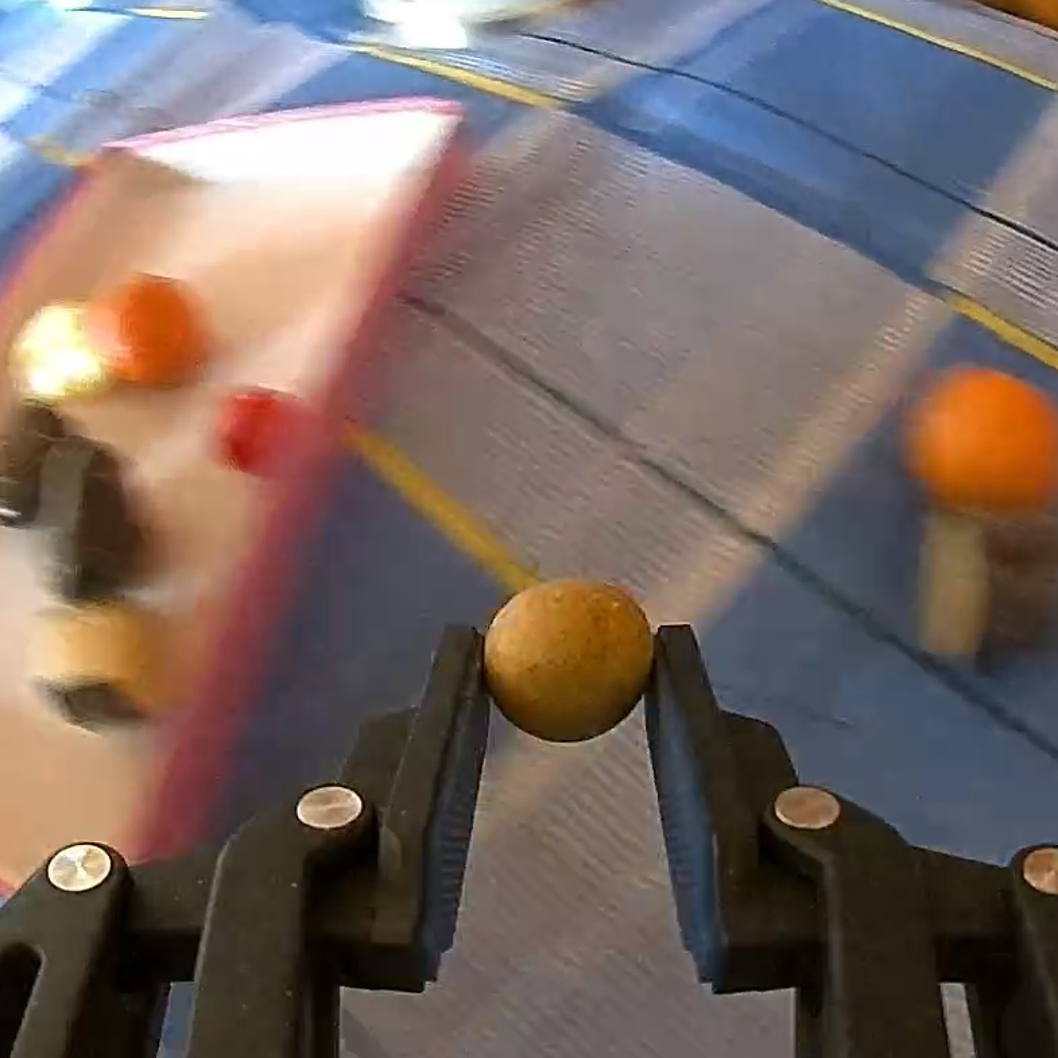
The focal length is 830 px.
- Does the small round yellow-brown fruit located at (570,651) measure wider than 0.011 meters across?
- yep
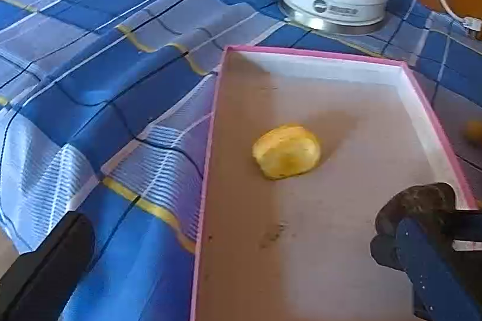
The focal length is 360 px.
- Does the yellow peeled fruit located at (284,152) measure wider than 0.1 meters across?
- nope
